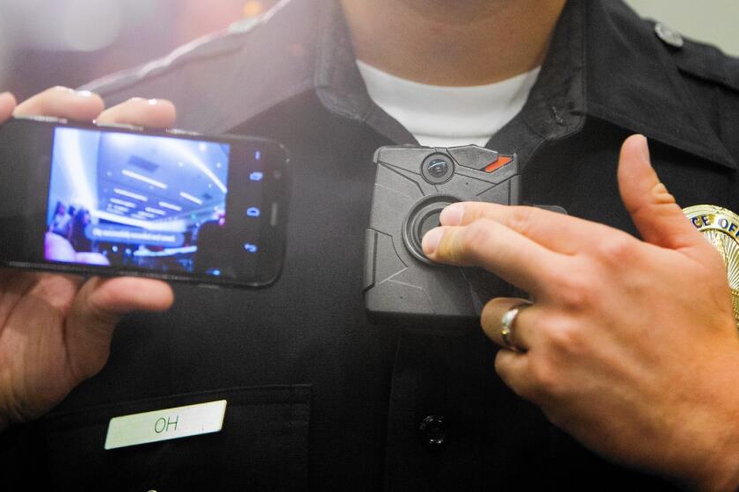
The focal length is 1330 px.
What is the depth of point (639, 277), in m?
0.56
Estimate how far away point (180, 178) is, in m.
0.63
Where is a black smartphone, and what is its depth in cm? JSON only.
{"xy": [136, 201], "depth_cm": 62.9}
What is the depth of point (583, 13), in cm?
77.0
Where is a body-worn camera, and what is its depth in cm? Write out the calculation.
Position in the image: (420, 213)
Endpoints: (409, 321), (450, 148)
Size in the image = √((450 − 409)² + (321 − 148)²) = 178 px
True size ≈ 8.2 cm
Distance = focal length × true size / size in the image = 1330 × 8.2 / 178 = 61.3 cm
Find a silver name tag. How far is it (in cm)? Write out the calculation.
Position in the image: (165, 424)
Endpoints: (107, 435), (223, 413)
Size in the image = √((223 − 107)² + (435 − 413)²) = 118 px
True size ≈ 5.9 cm
Distance = focal length × true size / size in the image = 1330 × 5.9 / 118 = 66.5 cm
